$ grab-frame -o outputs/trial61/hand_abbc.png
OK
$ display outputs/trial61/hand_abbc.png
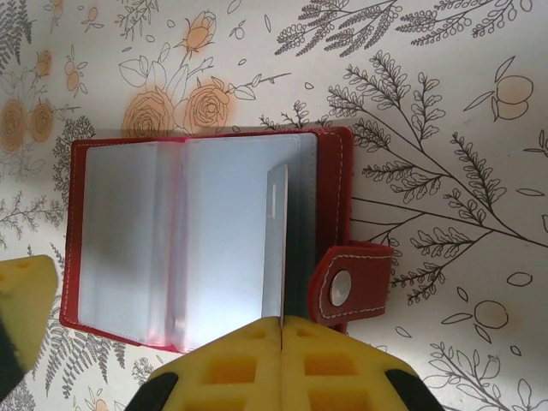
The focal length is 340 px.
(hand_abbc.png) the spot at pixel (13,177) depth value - 246 mm
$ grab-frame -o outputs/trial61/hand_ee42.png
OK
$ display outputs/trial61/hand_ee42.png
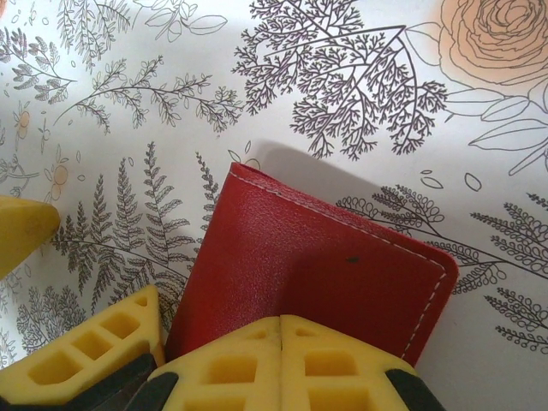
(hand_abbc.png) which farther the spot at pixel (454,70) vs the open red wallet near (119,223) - the open red wallet near (119,223)
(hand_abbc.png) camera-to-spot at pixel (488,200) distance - 104 mm
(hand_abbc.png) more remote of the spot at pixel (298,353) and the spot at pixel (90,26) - the spot at pixel (90,26)
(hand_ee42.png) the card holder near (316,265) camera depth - 92 mm
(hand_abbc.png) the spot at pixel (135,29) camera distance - 183 mm
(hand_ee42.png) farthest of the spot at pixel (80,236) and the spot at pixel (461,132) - the spot at pixel (80,236)
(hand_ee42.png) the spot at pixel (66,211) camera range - 180 mm
